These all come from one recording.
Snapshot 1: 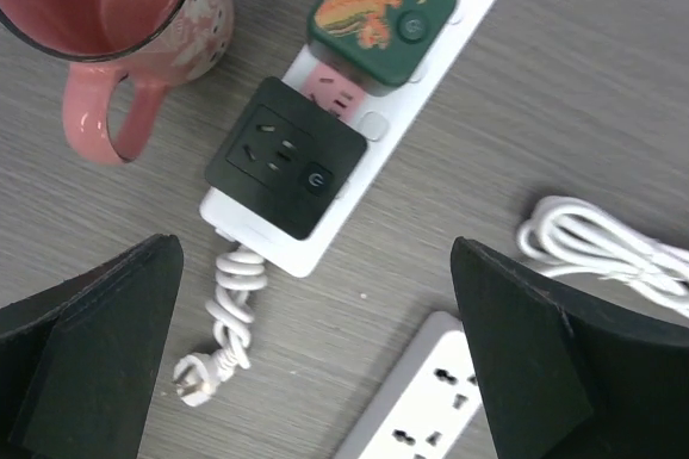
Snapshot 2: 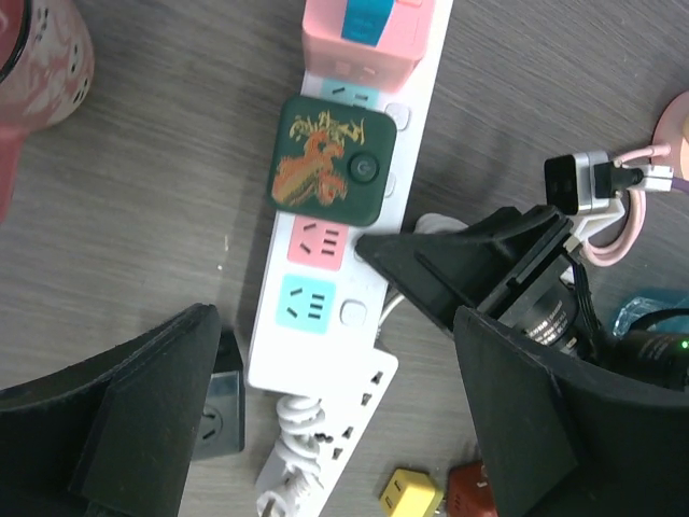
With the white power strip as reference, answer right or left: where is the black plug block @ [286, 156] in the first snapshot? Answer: left
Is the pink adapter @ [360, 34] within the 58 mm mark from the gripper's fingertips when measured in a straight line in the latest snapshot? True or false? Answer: false
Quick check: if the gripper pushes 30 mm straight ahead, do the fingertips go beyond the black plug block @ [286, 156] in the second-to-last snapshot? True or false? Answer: false
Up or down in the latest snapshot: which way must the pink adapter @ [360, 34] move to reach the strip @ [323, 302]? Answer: down
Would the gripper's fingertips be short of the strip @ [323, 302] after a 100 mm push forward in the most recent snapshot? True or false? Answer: false
